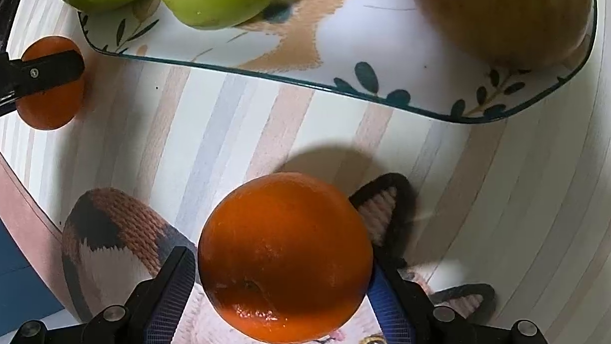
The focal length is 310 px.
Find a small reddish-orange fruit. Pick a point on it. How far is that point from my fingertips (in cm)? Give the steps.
Where the fingertips would meet: pixel (280, 257), depth ≈ 12.9 cm
Small reddish-orange fruit: pixel (286, 257), depth ≈ 8.4 cm
Ahead = object depth − fingertip depth = 8.4 − 12.9 = -4.5 cm
Right of the fingertips ≈ 0.1 cm
Down from the fingertips ≈ -1.3 cm
Distance = √(ahead² + right² + down²) = √((-4.5)² + 0.1² + (-1.3)²) = 4.7 cm
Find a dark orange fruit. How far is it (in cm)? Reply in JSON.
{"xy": [44, 110], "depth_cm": 14.9}
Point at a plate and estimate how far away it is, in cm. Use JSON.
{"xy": [344, 27], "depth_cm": 11.2}
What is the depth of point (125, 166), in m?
0.171
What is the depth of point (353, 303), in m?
0.091
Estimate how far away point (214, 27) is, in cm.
11.0
